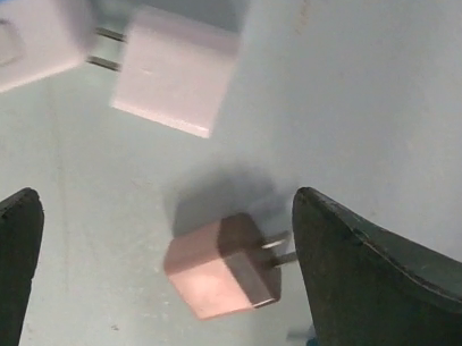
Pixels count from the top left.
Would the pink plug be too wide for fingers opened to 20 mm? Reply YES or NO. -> YES
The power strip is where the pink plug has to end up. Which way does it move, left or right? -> left
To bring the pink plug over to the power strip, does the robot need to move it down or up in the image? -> up
